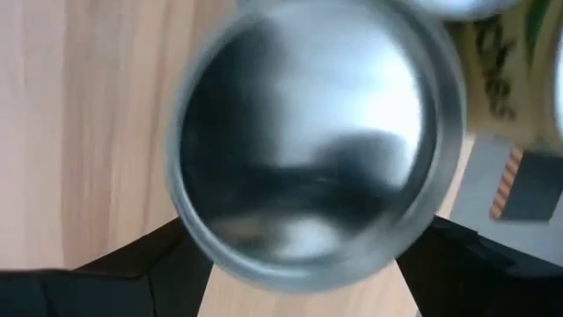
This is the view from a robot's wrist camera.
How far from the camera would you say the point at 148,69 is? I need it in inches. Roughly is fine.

Approximately 7 inches.

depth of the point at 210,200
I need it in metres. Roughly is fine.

The depth is 0.07 metres.

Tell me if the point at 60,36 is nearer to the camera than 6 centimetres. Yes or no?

No.

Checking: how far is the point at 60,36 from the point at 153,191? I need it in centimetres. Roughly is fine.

Roughly 10 centimetres.

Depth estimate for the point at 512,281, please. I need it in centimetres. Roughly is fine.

Roughly 5 centimetres.

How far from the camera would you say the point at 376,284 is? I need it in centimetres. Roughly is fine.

22 centimetres or so.

